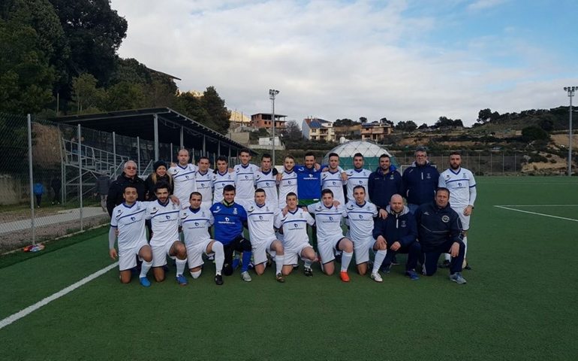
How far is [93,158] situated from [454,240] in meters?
13.0

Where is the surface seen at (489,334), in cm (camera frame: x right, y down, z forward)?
(178, 136, 354)

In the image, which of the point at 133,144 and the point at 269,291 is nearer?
the point at 269,291

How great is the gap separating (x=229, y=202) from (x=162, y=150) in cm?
1594

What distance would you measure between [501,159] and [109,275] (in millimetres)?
49600

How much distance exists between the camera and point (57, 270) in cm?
576

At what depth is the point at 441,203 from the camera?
5445 mm

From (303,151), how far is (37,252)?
53.4 metres

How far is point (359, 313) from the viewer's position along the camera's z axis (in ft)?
13.2

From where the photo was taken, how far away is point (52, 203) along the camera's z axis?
12.4 metres

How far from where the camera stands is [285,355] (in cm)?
314

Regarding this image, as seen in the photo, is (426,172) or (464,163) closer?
(426,172)

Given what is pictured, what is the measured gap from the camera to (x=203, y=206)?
6359 mm

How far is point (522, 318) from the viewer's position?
3.89 m

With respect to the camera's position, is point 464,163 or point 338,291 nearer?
point 338,291

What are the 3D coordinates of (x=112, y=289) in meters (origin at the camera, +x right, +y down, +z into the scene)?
(-2.17, 1.33, 4.90)

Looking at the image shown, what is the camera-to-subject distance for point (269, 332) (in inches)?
140

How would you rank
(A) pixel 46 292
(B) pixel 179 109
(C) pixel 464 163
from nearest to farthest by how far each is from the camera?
(A) pixel 46 292 → (B) pixel 179 109 → (C) pixel 464 163

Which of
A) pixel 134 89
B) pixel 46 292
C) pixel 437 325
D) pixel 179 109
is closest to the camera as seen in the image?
pixel 437 325

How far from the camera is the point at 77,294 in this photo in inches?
183

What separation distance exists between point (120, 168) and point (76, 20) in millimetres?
25239

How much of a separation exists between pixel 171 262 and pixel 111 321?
244cm

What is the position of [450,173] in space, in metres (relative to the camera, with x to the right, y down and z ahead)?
(2.44, -0.11, 6.05)
